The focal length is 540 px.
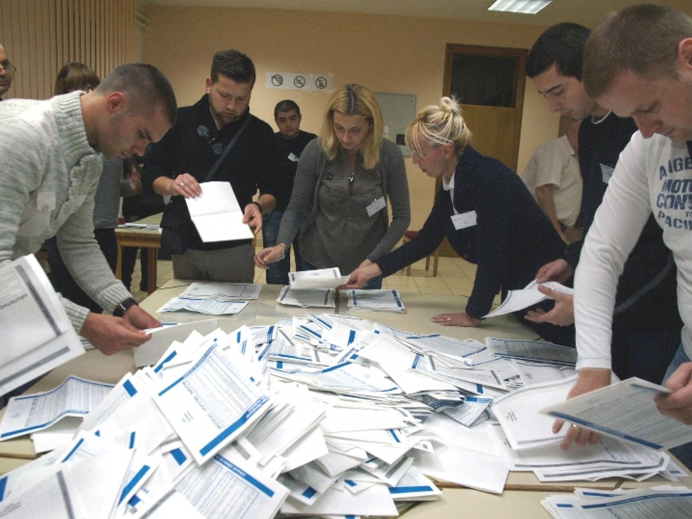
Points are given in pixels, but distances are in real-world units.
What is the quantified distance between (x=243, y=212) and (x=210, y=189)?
0.24 metres

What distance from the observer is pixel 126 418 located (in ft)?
3.45

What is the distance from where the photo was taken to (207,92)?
233 centimetres

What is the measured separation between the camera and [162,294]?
2181 mm

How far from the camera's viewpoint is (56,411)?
3.93 feet

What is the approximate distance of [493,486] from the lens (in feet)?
3.47

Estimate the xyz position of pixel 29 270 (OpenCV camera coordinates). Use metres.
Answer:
(-0.54, 0.02, 0.91)

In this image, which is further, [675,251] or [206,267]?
[206,267]

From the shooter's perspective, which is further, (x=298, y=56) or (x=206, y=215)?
(x=298, y=56)

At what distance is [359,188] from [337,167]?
14cm

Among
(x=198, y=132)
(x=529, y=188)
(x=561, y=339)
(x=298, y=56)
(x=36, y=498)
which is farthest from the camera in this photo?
(x=298, y=56)

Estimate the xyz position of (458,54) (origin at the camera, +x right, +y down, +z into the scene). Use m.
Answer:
(1.42, -2.60, 6.81)

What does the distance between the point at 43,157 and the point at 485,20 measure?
6.47m

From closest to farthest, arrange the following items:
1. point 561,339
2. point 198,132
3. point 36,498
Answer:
point 36,498 < point 561,339 < point 198,132

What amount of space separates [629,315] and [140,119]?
4.81ft

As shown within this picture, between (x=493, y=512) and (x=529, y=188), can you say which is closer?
(x=493, y=512)

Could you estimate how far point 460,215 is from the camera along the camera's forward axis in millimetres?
2031

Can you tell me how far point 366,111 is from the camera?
231cm

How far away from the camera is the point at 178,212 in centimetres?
226

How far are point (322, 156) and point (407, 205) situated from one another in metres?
0.45

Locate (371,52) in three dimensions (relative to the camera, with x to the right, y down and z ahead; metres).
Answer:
(0.31, -2.58, 6.70)

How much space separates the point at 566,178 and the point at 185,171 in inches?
103

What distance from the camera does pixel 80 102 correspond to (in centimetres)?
141
